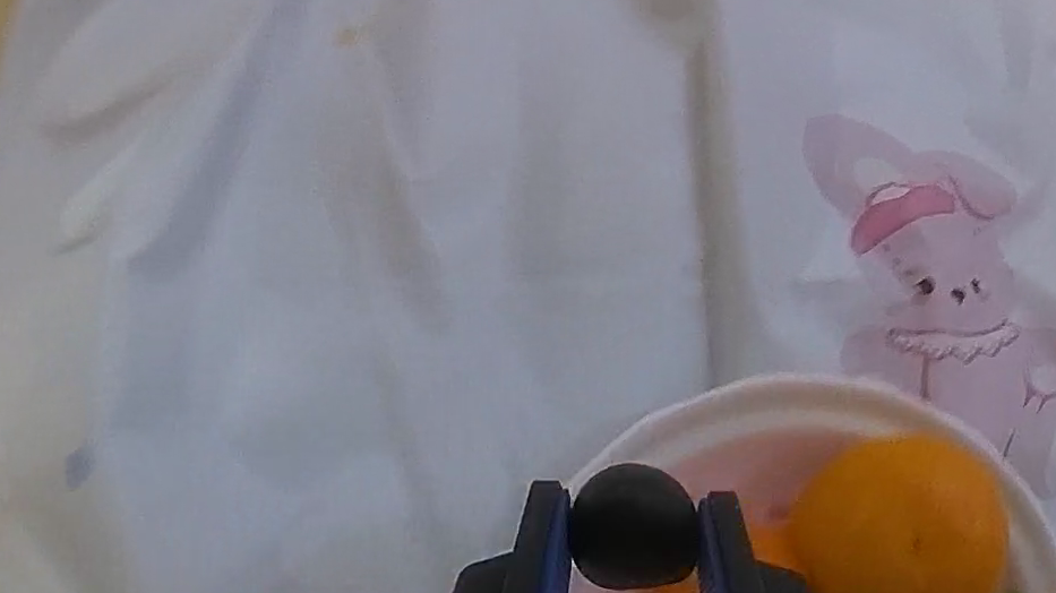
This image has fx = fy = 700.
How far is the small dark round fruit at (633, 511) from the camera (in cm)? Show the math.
Actual size ≈ 2.2 cm
Opposite edges: (633, 464), (633, 590)
Size in pixels = 590 - 464 = 126 px
Depth = focal length · actual size / size in pixels = 700 · 2.2 / 126 = 12.2 cm
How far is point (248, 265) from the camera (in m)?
0.182
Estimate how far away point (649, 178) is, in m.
0.225
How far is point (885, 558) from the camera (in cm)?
16.4
